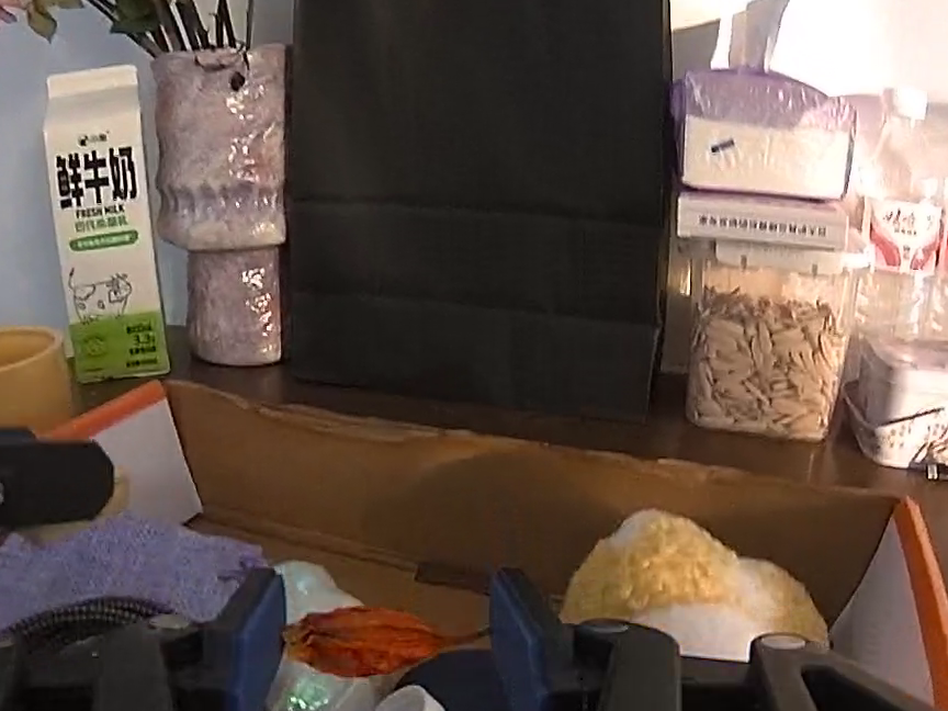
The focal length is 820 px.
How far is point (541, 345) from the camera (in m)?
0.512
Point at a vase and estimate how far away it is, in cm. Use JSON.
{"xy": [230, 285], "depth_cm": 59.8}
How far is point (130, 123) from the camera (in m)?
0.535
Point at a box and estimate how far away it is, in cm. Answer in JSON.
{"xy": [407, 514], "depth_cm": 34.2}
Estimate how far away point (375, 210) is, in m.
0.531
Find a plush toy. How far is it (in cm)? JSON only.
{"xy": [663, 573], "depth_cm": 20.6}
